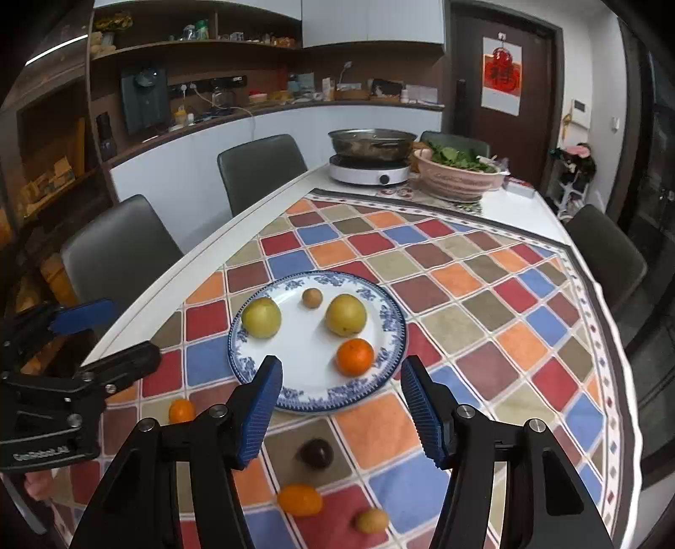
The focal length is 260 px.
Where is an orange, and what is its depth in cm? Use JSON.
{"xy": [355, 355], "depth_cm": 25.5}
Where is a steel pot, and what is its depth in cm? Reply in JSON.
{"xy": [355, 143], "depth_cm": 62.9}
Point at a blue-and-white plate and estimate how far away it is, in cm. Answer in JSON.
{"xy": [303, 343], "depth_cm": 30.6}
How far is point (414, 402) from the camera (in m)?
0.098
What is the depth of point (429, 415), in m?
0.080
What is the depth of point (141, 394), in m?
0.242
